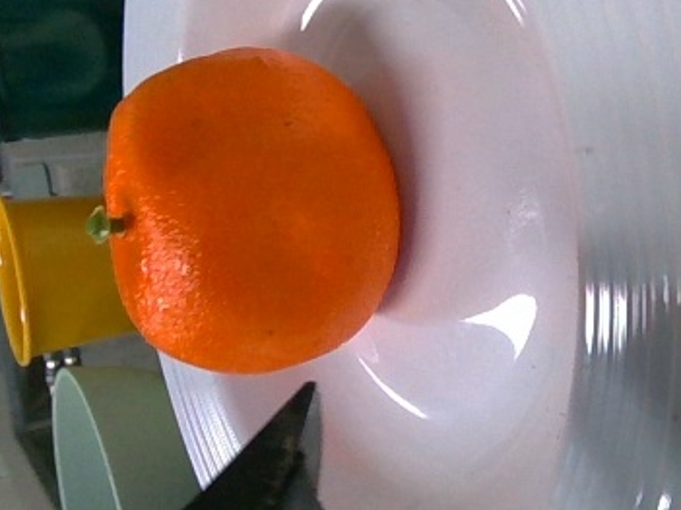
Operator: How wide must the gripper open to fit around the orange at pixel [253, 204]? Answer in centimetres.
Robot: It's about 6.1 centimetres across.
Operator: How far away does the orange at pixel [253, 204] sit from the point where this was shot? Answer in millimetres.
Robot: I'd say 153 millimetres.
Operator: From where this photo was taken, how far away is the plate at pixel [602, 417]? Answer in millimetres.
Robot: Somewhere near 97 millimetres.
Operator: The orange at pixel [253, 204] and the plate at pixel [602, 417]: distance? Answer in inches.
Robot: approx 3.3 inches
